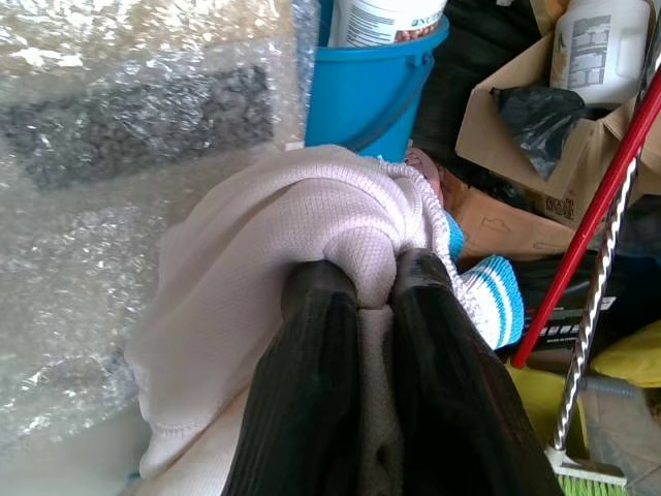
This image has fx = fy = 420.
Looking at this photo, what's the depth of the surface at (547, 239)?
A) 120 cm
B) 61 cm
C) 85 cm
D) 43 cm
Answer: C) 85 cm
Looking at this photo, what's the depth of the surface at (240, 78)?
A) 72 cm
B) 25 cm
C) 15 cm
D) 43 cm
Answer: B) 25 cm
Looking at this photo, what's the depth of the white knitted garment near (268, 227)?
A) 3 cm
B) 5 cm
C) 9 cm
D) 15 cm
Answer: C) 9 cm
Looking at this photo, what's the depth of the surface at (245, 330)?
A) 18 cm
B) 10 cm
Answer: B) 10 cm
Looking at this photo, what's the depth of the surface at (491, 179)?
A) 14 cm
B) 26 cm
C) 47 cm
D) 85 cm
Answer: D) 85 cm
